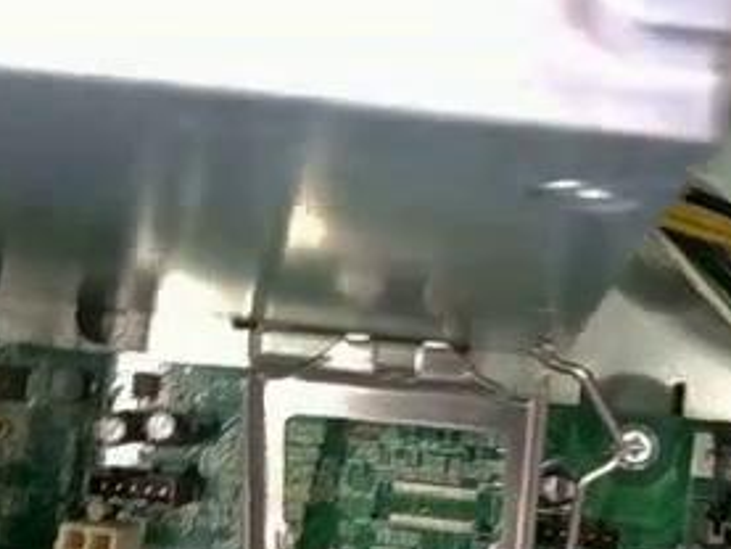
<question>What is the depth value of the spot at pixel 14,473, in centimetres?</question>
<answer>19.7 cm</answer>
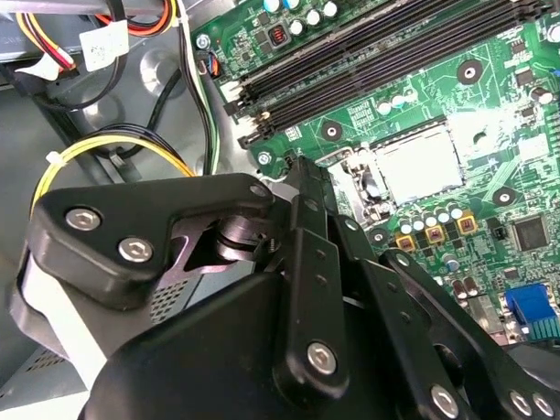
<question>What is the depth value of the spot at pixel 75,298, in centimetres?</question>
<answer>6.9 cm</answer>
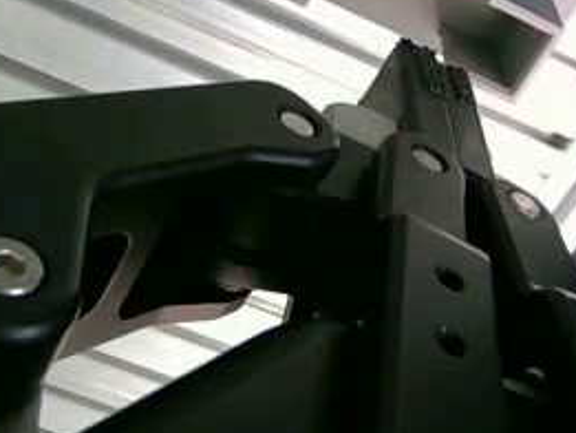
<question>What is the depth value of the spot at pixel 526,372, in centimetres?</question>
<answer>10.0 cm</answer>
